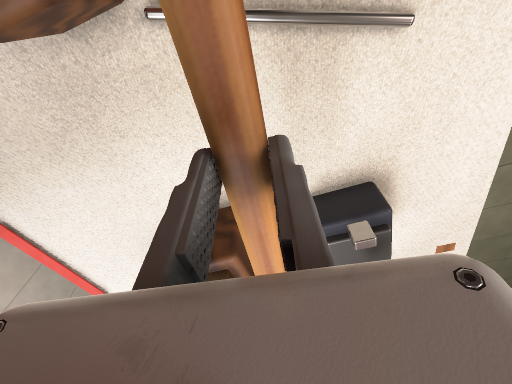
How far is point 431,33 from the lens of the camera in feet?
0.91

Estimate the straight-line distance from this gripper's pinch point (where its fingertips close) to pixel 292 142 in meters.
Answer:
0.24

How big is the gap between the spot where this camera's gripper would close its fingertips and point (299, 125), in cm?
22.8

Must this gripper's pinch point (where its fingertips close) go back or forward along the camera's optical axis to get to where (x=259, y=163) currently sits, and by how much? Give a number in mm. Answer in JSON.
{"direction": "back", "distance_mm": 26}

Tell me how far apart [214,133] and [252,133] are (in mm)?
17

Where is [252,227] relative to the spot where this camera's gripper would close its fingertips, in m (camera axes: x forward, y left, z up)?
(0.001, -0.005, -0.049)

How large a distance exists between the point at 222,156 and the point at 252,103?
0.094ft

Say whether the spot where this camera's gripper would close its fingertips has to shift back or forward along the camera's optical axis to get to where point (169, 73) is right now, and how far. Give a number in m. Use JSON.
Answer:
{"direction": "forward", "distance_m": 0.158}

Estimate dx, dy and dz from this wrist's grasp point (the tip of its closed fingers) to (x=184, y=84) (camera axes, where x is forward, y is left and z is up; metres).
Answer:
(0.167, 0.088, 0.115)

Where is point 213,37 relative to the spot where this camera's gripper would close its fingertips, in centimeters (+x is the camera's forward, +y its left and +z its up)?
(-6.1, 0.8, 2.7)

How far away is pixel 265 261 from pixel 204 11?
143mm

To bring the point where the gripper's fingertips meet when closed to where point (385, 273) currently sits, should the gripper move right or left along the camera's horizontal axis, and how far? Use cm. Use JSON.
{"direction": "right", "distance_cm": 3.1}

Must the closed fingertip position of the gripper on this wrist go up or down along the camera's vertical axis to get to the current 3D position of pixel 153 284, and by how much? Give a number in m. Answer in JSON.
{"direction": "down", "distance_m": 0.053}

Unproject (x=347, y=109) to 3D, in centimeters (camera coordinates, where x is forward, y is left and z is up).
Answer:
(33.4, -13.0, 11.8)

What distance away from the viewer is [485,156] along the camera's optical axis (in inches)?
15.18

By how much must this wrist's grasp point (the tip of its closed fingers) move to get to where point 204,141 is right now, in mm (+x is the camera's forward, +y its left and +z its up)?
(219, 73, 51)

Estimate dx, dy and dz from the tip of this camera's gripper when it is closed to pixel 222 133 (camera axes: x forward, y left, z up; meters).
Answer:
(-0.038, 0.008, -0.001)

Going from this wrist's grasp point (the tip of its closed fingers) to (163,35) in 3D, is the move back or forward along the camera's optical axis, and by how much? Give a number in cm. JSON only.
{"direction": "forward", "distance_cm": 13.3}

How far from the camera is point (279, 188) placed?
89mm

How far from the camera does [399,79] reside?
31.0 cm
